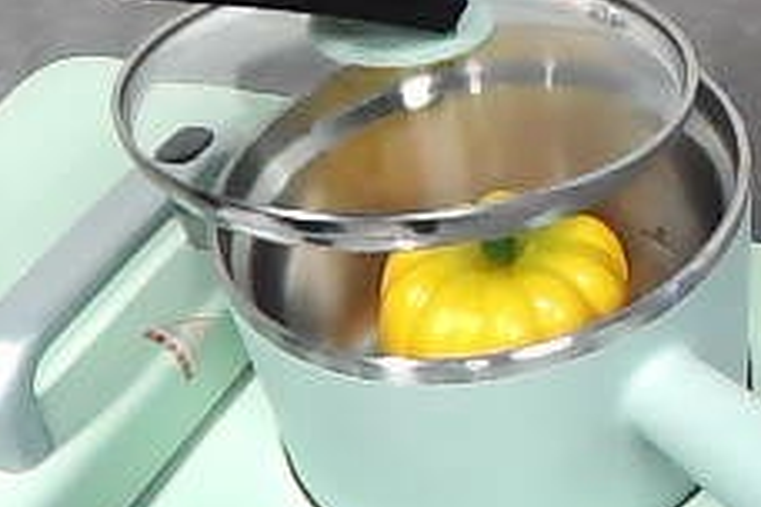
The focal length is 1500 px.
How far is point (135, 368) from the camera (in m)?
0.47
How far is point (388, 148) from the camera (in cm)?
42.1
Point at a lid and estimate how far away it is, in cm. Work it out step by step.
Position in the image: (398, 148)
Endpoints: (136, 157), (696, 65)
Span in pixels = sqrt((696 - 136)**2 + (157 - 65)**2) = 568 px
Real span ~ 15.7 cm
Depth = focal length * real span / span in pixels = 1500 * 15.7 / 568 = 41.5 cm
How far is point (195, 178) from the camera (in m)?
0.41
